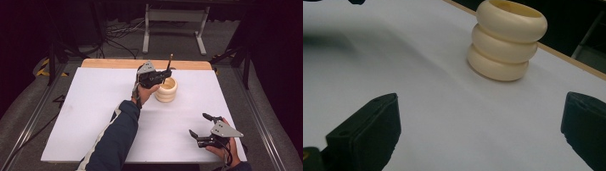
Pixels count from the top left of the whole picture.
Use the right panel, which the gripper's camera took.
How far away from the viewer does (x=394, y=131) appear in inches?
3.30

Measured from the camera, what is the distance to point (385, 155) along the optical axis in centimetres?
7.7

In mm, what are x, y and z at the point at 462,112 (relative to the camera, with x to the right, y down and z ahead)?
(9, 32, 218)

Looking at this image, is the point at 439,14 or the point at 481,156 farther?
the point at 439,14

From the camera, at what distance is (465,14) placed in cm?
53.7

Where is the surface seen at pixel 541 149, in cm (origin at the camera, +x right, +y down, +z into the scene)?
(9.5, 6.9, 19.3)

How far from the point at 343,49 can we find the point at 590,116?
0.309 metres

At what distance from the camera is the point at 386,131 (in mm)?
77

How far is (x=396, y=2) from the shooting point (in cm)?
49.9

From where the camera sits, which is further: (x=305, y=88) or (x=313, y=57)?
(x=313, y=57)

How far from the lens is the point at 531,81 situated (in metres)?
0.302

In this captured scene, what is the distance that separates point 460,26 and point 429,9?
5.01 inches

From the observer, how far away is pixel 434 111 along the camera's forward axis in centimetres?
21.2

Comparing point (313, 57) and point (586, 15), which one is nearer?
point (313, 57)

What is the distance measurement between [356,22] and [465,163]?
0.336m

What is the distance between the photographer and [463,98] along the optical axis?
23.8cm

